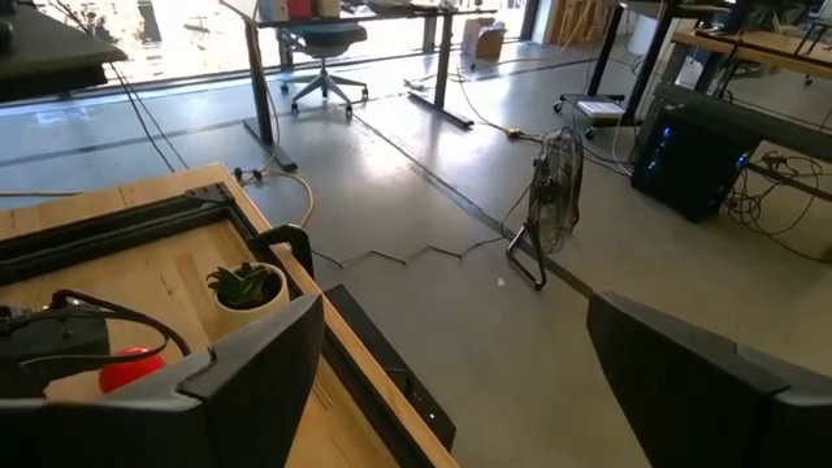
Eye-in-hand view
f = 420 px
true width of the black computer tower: 0.524m
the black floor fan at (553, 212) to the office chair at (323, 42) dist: 2.013m
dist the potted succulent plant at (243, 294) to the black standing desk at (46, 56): 0.687m
